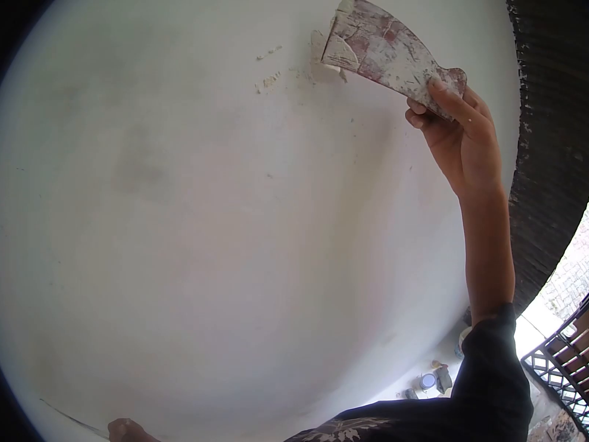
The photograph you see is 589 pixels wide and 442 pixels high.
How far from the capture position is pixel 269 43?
128mm

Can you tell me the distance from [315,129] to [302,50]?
2.72 inches

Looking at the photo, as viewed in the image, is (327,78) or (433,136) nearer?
(327,78)

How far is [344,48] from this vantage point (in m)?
0.131

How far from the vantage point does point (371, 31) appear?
0.122 meters

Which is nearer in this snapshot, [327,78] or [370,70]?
[370,70]

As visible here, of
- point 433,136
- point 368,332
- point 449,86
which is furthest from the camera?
point 368,332

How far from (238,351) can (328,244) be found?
0.575ft

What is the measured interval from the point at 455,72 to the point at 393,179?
144mm

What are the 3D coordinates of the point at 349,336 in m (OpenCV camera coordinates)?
(0.092, 0.202, 0.349)

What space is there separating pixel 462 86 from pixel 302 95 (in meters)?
0.148

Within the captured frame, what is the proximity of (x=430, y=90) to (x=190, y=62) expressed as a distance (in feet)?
0.623

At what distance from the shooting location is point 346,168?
208 mm

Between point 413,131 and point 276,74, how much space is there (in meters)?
0.170

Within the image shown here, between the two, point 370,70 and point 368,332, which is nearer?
point 370,70

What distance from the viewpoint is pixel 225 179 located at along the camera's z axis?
16.8cm

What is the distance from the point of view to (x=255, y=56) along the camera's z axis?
13.0cm

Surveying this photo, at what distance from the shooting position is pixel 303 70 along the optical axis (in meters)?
0.149

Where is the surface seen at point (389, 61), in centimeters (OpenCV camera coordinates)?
(7.1, -12.7, 13.3)

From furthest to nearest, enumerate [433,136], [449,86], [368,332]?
[368,332], [433,136], [449,86]

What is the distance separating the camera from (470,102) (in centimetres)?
13.5

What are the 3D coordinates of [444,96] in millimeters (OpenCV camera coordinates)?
(117, -103, 132)

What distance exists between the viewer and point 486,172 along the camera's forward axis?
13.5 centimetres
